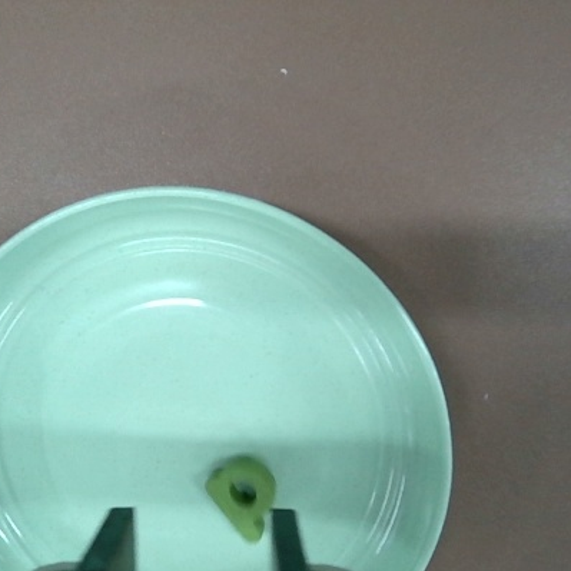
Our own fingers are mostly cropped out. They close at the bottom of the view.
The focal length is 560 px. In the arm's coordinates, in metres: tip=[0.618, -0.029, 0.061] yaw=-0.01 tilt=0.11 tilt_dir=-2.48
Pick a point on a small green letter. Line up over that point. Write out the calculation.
Small green letter: pixel (243, 498)
Where the gripper would land: (220, 488)
Error right in the image ≈ 0.009 m
Error up in the image ≈ -0.005 m
Image right, in the arm's axes = (cos(yaw), sin(yaw)) = (cos(-0.01), sin(-0.01)) = (1.000, -0.010)
Image up, in the arm's axes = (-sin(yaw), cos(yaw)) = (0.010, 1.000)
Move = error right × image right + error up × image up = 0.009 × (1.000, -0.010) + (-0.005) × (0.010, 1.000) = (0.009, -0.005) m
New position = tip + move = (0.618, -0.029) + (0.009, -0.005) = (0.627, -0.034) m
Distance to move = √(0.009² + (-0.005)²) = 0.010 m
Lined up already (within 0.02 m)? 0.010 < 0.02, so yes
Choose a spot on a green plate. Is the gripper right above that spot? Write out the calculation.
Green plate: pixel (59, 359)
Where the gripper would land: (220, 488)
Error right in the image ≈ -0.064 m
Error up in the image ≈ 0.049 m
Image right, in the arm's axes = (cos(yaw), sin(yaw)) = (cos(-0.01), sin(-0.01)) = (1.000, -0.010)
Image up, in the arm's axes = (-sin(yaw), cos(yaw)) = (0.010, 1.000)
Move = error right × image right + error up × image up = -0.064 × (1.000, -0.010) + 0.049 × (0.010, 1.000) = (-0.064, 0.050) m
New position = tip + move = (0.618, -0.029) + (-0.064, 0.050) = (0.554, 0.021) m
Distance to move = √((-0.064)² + 0.050²) = 0.081 m
Lined up (within 0.02 m)? 0.081 ≥ 0.02, so no
